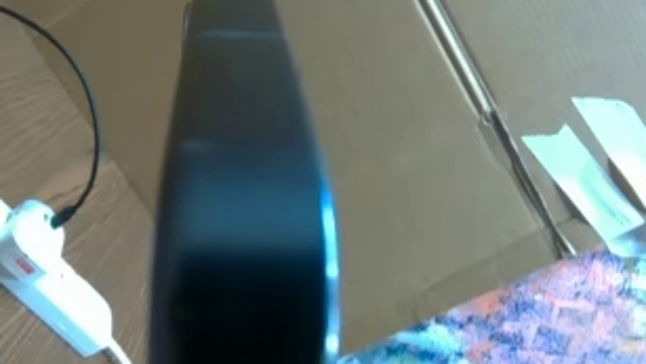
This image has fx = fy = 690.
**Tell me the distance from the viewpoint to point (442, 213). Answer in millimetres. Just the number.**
912

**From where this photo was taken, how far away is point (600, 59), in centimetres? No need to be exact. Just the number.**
86

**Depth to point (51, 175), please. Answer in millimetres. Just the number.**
704

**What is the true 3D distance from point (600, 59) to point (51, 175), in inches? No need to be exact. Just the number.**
25

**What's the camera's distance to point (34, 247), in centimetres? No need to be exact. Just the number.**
51

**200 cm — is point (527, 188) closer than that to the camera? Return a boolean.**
True

